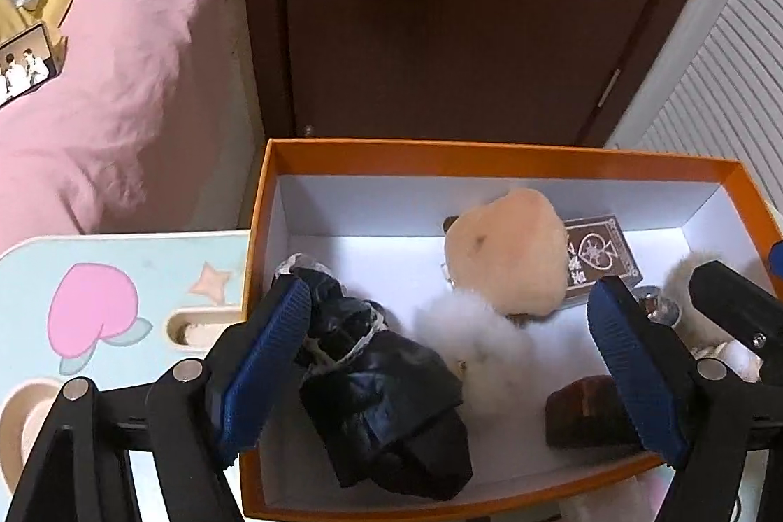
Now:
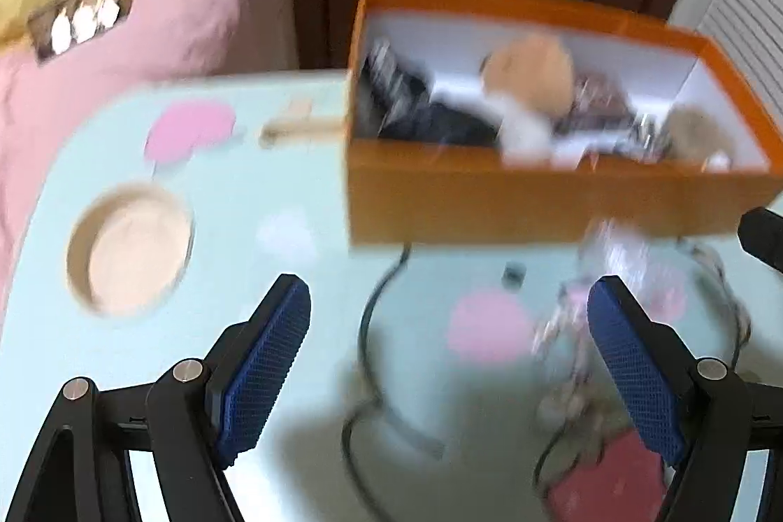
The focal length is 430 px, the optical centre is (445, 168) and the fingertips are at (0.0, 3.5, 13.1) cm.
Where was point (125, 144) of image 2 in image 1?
[29, 316]
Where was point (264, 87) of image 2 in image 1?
[173, 247]
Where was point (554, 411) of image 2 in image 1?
out of view
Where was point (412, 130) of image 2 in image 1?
[346, 389]
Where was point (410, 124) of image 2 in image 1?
[342, 378]
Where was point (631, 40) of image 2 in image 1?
[639, 180]
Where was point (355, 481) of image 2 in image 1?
out of view
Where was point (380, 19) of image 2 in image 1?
[299, 185]
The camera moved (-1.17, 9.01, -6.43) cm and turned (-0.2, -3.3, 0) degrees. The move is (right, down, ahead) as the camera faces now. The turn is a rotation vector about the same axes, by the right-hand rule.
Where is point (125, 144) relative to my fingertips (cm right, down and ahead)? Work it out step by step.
Same point in image 1: (29, 316)
Lens distortion: too large to triangulate
Estimated depth: about 20.6 cm
Right of the camera: about -19.3 cm
Down from the camera: about -1.4 cm
Offset = (right, down, depth) - fingertips = (-19.3, -1.4, 20.6) - (0.0, 3.5, 13.1) = (-19.3, -4.9, 7.5) cm
Between the fingers? no
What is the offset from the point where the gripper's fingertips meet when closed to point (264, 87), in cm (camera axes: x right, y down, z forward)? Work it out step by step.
Same point in image 1: (173, 247)
Lens distortion: too large to triangulate
Estimated depth: about 25.2 cm
Right of the camera: about -11.5 cm
Down from the camera: about -5.1 cm
Offset = (right, down, depth) - fingertips = (-11.5, -5.1, 25.2) - (0.0, 3.5, 13.1) = (-11.5, -8.6, 12.1) cm
Between the fingers? no
